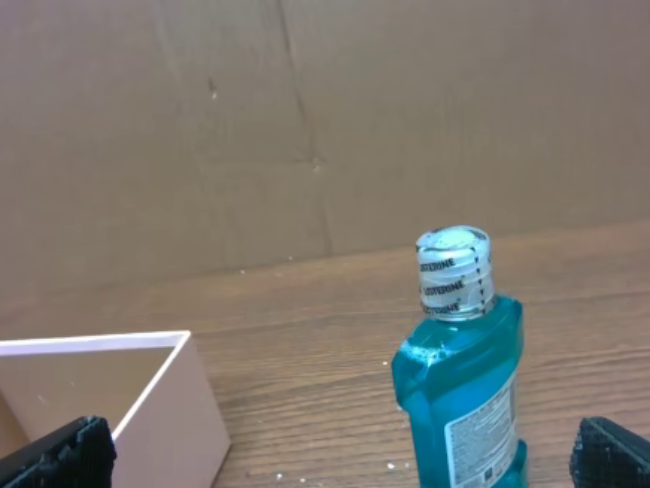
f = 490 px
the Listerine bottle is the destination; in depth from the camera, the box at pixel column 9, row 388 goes closer
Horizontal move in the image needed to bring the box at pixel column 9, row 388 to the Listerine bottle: right.
